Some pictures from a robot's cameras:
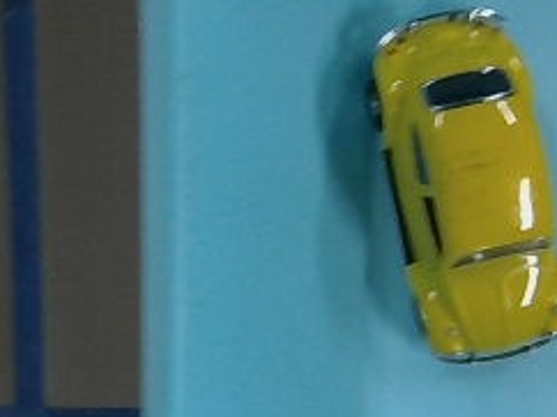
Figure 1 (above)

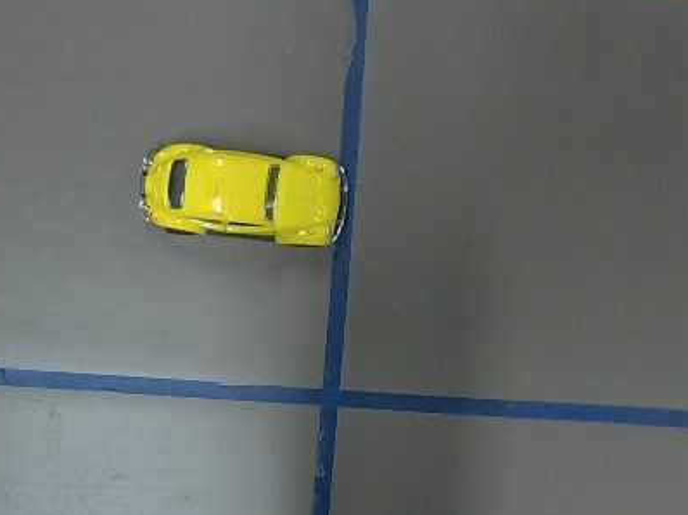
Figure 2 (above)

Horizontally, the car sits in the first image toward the right.
